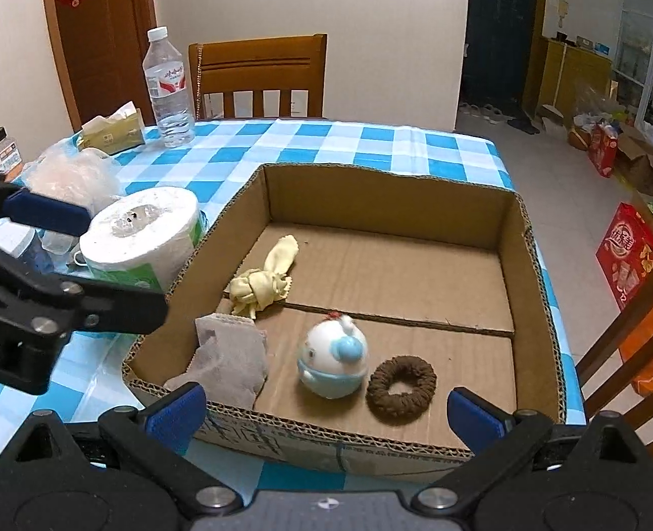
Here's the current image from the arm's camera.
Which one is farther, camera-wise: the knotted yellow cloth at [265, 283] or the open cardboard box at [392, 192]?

open cardboard box

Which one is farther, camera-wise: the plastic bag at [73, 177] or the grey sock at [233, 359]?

plastic bag

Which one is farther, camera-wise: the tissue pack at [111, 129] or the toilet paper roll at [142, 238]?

tissue pack

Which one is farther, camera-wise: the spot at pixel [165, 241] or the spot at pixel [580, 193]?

spot at pixel [580, 193]

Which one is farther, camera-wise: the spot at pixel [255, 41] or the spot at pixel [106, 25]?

spot at pixel [106, 25]

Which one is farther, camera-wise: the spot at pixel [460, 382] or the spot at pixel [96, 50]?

spot at pixel [96, 50]

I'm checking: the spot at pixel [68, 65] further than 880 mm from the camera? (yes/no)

yes

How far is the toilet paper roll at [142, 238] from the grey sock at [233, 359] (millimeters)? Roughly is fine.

109

